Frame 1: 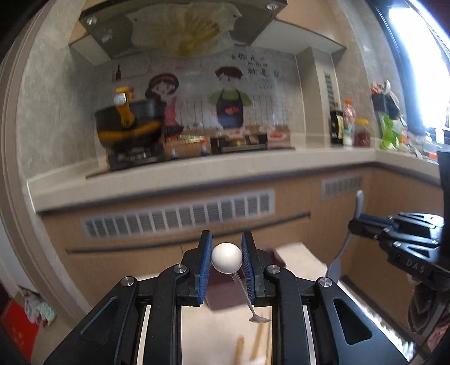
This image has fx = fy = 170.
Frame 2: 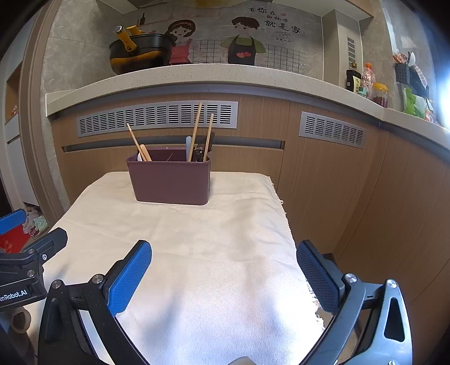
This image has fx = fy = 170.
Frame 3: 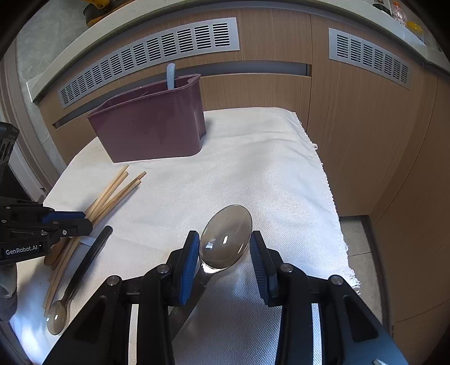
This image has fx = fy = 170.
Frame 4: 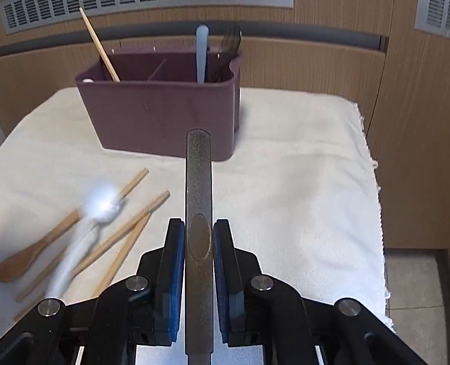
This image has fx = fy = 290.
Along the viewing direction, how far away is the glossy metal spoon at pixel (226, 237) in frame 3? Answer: 117 mm
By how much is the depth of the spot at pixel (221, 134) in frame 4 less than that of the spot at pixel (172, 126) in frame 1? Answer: 584 mm
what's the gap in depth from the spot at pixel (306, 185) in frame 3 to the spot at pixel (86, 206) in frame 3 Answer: 30 mm
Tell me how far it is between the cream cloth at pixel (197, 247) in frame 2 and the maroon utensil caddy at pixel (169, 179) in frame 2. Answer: 154 mm
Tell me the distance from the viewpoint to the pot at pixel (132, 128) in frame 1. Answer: 492 mm
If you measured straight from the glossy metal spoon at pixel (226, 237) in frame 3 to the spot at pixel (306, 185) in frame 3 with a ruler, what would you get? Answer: 109 mm
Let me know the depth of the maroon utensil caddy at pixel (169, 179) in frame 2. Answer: 347 mm
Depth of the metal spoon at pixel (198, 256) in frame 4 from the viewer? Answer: 117 mm
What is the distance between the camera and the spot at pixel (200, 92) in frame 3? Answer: 340 mm
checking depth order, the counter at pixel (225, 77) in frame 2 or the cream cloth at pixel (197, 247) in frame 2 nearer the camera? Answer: the cream cloth
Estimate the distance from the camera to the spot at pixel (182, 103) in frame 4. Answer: 278 mm
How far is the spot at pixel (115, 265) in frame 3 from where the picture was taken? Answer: 136 mm
